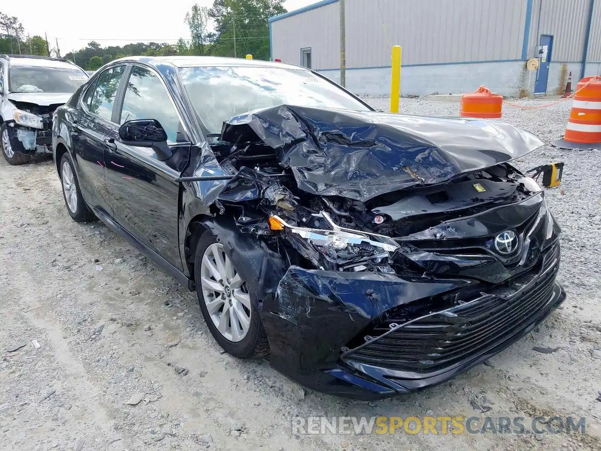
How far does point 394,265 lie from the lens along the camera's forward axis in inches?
81.4

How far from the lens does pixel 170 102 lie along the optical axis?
10.4 feet

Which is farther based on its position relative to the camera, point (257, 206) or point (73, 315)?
point (73, 315)

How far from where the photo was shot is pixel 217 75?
3.43m

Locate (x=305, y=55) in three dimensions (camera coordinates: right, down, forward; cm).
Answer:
(32, -1074, 2894)

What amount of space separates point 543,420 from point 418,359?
29.5 inches

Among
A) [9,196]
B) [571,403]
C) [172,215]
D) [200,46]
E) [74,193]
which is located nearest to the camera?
[571,403]

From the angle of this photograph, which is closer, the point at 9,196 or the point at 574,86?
the point at 9,196

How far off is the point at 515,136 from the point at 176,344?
8.12ft

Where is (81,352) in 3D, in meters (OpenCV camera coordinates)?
(-1.37, 0.79, 2.87)

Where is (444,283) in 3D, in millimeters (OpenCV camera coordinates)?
(636, 257, 2021)

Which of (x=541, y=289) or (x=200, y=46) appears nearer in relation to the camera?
(x=541, y=289)

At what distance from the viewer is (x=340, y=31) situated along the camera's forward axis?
14.8m

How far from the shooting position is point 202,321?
3.20 m

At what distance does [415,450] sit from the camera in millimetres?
2084

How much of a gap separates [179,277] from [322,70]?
86.3 ft

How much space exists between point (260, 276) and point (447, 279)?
2.86 feet

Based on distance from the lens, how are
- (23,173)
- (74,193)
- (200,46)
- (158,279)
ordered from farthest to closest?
(200,46) > (23,173) > (74,193) > (158,279)

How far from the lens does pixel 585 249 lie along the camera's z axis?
3.96m

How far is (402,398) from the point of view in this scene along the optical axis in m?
2.43

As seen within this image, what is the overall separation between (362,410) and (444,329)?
2.26ft

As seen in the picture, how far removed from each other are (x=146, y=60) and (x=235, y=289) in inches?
86.2

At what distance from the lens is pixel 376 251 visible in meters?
2.11
